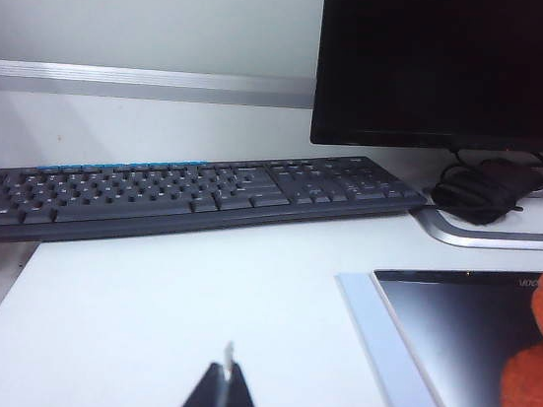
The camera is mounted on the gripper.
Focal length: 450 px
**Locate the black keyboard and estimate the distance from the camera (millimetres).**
[183, 192], 440 millimeters

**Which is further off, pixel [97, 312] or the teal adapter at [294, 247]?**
no teal adapter in this image

